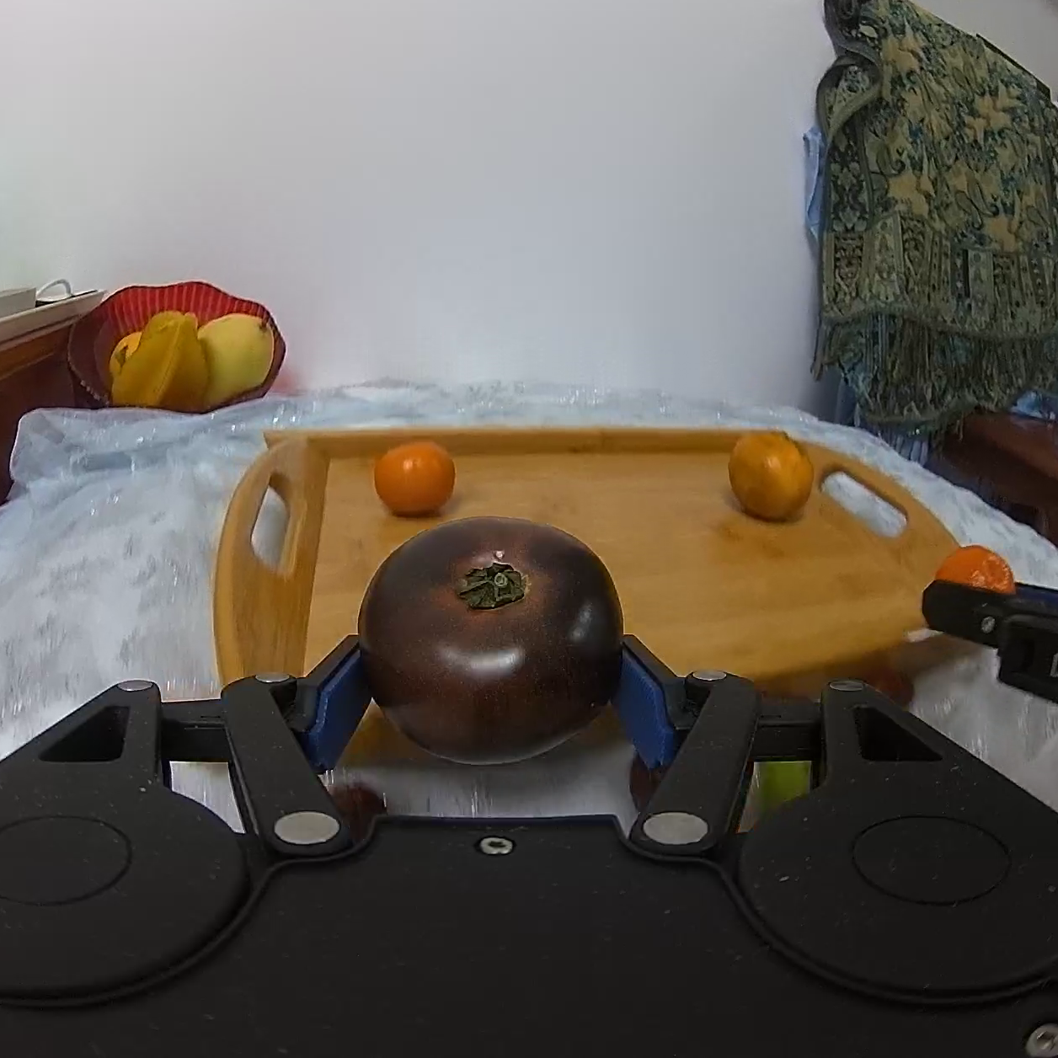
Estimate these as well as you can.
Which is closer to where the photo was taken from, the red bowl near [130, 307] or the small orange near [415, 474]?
small orange
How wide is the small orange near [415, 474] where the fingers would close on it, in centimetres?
4.2
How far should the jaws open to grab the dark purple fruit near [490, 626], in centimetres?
5.7
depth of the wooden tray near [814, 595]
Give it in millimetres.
272
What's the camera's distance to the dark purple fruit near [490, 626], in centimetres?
12.4
